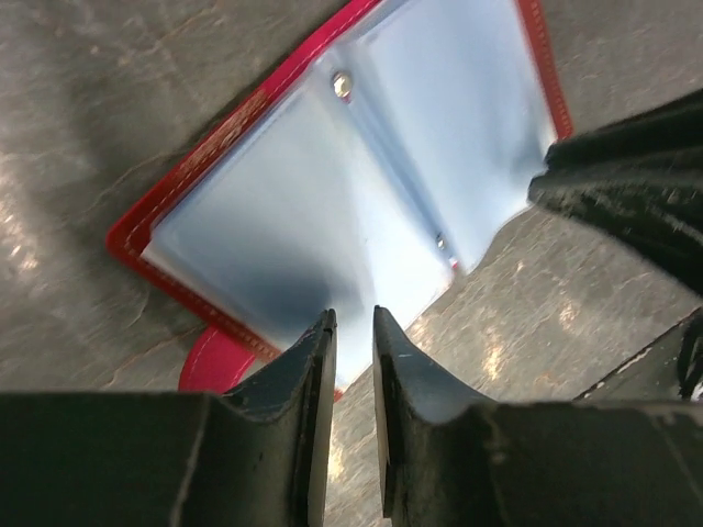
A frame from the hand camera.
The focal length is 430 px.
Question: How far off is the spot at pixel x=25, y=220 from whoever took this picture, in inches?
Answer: Maybe 4.0 in.

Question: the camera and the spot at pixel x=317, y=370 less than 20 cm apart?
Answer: Yes.

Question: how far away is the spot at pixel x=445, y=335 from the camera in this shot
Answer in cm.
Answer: Estimated at 19.6 cm.

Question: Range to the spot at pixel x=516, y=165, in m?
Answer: 0.170 m, roughly.

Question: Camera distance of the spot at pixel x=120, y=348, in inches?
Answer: Somewhere near 4.8 in.

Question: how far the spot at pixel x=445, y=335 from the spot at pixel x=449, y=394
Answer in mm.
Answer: roughly 121 mm

